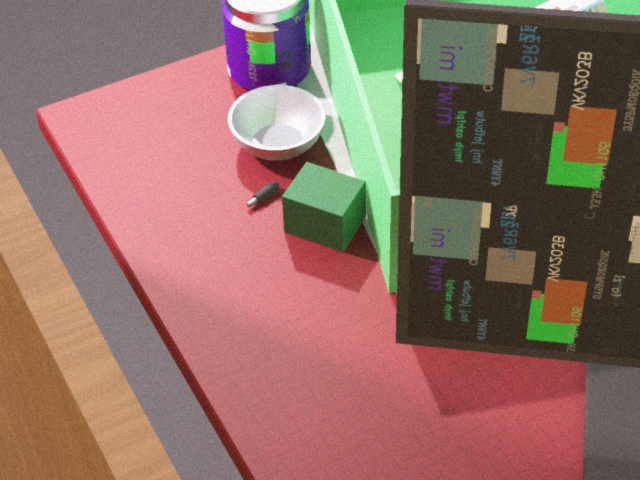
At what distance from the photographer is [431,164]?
970mm

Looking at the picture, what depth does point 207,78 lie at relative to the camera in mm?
1464

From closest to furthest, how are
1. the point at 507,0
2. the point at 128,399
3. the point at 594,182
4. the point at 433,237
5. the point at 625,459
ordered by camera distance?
the point at 128,399 < the point at 594,182 < the point at 433,237 < the point at 625,459 < the point at 507,0

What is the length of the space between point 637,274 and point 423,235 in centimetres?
15.4

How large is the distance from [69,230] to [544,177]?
4.554 feet

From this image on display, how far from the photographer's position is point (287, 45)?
4.598ft

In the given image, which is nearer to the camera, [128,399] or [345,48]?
[128,399]

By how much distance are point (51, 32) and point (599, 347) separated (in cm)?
171.6

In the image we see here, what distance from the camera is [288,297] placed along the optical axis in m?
1.258

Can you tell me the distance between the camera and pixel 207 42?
2.553 metres

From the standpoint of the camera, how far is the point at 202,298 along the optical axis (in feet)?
4.131

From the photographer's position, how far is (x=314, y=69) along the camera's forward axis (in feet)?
4.822

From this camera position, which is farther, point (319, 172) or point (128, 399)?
point (319, 172)

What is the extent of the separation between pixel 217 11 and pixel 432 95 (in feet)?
5.705

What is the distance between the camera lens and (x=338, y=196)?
1.276 meters

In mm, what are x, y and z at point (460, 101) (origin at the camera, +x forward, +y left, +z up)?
(926, -91, 89)

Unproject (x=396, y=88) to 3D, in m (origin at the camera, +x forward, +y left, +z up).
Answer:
(1.442, -0.077, 0.153)

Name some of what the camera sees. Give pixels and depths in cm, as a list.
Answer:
- bowl [276,121]: 140.9 cm
- block [324,206]: 126.8 cm
